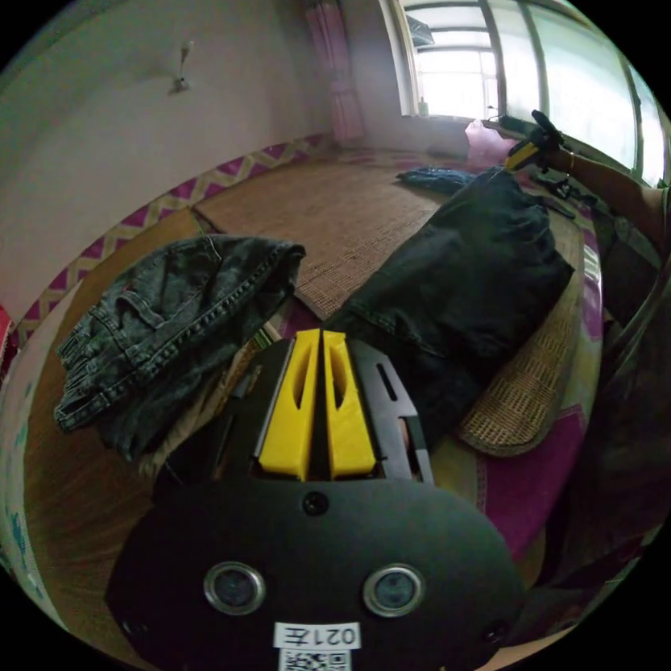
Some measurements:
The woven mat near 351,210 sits 81.4 cm from the camera.
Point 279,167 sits 175.4 cm from the camera.
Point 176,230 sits 104.9 cm from the camera.
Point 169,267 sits 40.3 cm from the camera.
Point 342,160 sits 154.6 cm from the camera.
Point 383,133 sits 165.0 cm from the camera.
